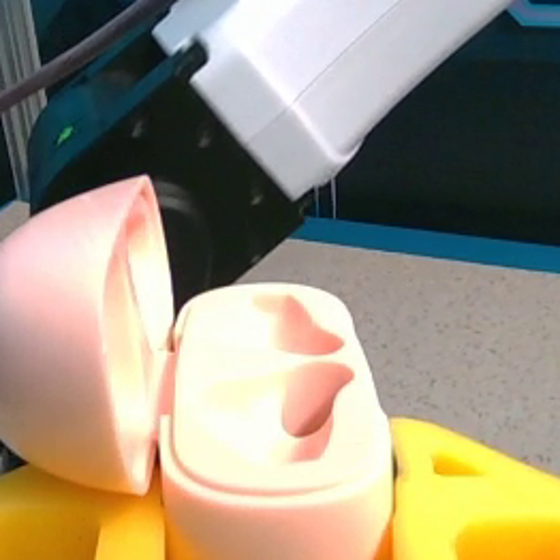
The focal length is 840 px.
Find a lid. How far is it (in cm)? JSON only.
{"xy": [67, 330], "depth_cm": 6.5}
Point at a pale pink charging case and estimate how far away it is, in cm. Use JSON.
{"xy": [281, 467], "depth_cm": 6.5}
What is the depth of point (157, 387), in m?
0.076
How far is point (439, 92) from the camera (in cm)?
75.8
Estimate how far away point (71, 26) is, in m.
0.893
